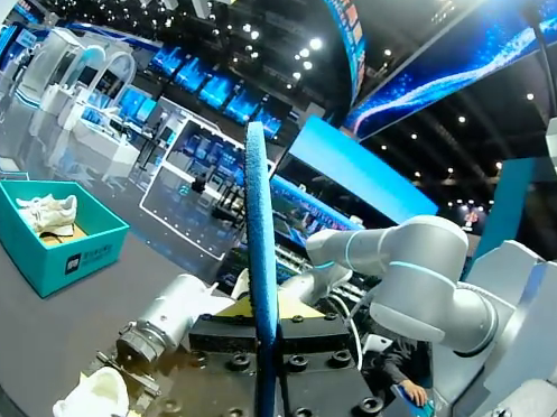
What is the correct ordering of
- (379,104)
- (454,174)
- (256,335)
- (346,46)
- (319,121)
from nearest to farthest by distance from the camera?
1. (256,335)
2. (319,121)
3. (346,46)
4. (379,104)
5. (454,174)

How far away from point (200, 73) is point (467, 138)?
7325mm

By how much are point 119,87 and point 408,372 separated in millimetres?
6385

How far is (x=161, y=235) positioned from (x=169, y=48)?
237.57 inches

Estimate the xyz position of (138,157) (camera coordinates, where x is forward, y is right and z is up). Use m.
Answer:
(4.960, -3.404, 1.231)

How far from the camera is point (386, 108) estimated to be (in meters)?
4.435

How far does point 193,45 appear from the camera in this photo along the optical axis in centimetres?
578.6

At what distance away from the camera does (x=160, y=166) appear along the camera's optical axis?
5393 mm

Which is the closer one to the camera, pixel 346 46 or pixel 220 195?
pixel 346 46

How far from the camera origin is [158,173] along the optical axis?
5292mm

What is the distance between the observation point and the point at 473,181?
465.2cm

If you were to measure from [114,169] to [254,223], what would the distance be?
520.6 centimetres

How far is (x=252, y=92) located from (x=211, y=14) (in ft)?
8.821

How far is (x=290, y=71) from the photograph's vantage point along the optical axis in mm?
5432

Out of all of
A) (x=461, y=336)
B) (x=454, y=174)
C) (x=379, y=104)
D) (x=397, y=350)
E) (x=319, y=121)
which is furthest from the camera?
(x=454, y=174)

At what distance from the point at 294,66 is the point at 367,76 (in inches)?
72.28

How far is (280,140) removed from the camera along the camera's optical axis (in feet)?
20.750

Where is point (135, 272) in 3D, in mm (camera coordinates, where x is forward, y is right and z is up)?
(675, -483, -218)

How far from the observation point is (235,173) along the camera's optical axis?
613.1cm

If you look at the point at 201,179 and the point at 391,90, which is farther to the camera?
the point at 201,179

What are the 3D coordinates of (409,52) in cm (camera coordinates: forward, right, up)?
(321.7, 244.9, 292.0)

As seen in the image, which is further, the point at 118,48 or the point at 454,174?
the point at 454,174

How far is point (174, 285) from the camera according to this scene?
473mm
